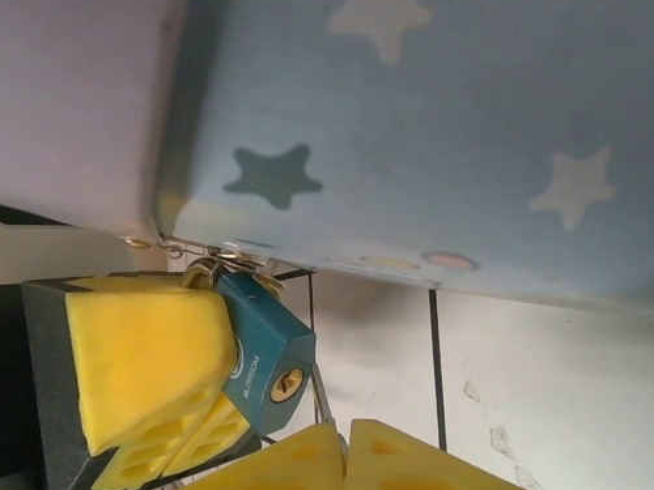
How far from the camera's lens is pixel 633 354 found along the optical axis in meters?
0.113

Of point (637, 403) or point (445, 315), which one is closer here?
point (637, 403)

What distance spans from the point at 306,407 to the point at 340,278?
78mm

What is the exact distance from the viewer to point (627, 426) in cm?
11.4

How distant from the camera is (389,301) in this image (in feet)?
0.657

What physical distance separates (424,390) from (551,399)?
2.16 inches

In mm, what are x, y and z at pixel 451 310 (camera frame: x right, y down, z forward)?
(41, 21, 168)

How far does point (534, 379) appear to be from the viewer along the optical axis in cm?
13.8

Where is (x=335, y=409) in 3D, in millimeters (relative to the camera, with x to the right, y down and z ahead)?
(4, 77, 240)

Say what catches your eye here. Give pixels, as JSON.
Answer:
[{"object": "pastel-blue cartoon box", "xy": [464, 113]}, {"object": "key", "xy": [323, 400]}, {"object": "dark-blue padlock", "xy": [263, 343]}]

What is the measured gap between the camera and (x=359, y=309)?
221 millimetres

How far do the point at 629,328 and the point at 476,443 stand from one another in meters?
0.064

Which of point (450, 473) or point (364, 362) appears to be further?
point (364, 362)

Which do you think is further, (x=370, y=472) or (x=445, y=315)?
(x=445, y=315)

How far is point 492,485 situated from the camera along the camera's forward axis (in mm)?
67

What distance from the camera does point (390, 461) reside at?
0.242ft

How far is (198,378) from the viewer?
4.38 inches

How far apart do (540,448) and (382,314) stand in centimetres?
8.3
